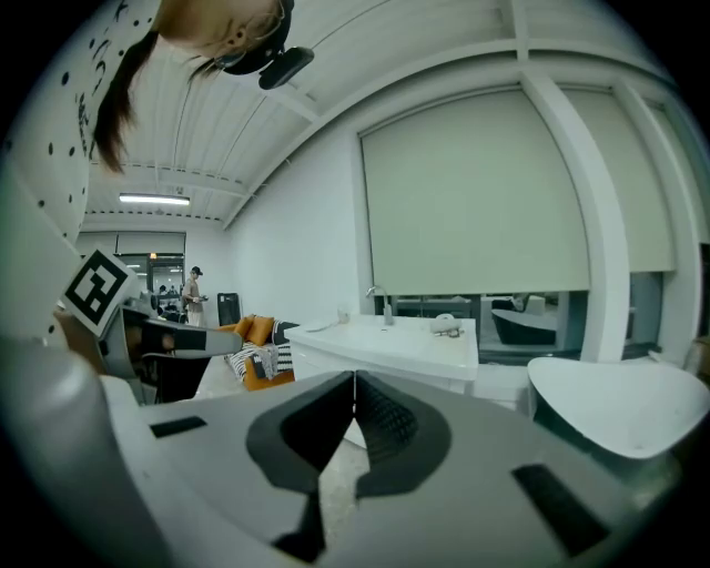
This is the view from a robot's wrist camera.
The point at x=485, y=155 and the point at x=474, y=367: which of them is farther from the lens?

the point at x=485, y=155

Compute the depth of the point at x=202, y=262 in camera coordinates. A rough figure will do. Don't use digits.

two thousand nine hundred fifty-eight millimetres

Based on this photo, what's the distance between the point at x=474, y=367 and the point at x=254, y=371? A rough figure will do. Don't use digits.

one thousand three hundred fifty-one millimetres

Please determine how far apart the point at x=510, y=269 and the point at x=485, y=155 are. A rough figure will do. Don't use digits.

seven hundred seventy-five millimetres

